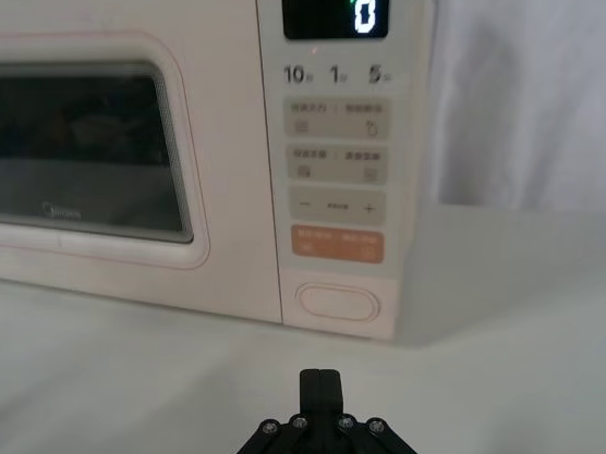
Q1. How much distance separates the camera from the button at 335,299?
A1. 294 mm.

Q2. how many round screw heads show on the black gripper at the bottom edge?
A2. There are four screw heads.

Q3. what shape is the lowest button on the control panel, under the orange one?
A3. wide rounded oval

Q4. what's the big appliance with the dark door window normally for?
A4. heating food

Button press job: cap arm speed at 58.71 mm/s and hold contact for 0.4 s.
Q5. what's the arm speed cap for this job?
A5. 58.71 mm/s

